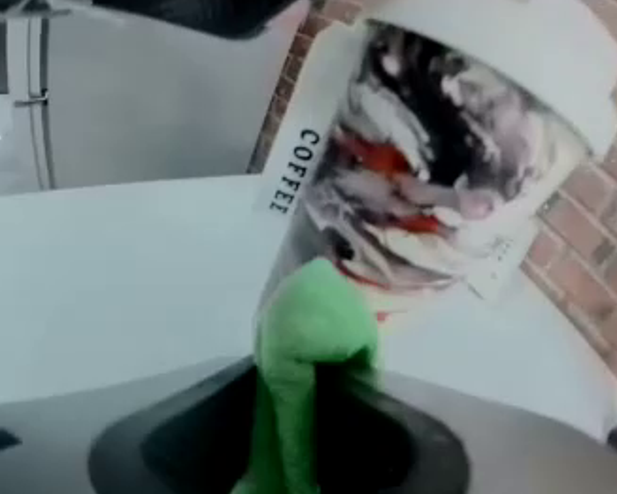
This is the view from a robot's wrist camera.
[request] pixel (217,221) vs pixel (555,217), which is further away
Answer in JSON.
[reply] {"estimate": "pixel (555,217)"}
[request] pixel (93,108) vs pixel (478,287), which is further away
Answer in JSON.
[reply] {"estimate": "pixel (93,108)"}
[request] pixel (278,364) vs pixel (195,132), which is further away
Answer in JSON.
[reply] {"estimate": "pixel (195,132)"}
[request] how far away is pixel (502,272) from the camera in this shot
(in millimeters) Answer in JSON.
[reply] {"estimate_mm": 301}
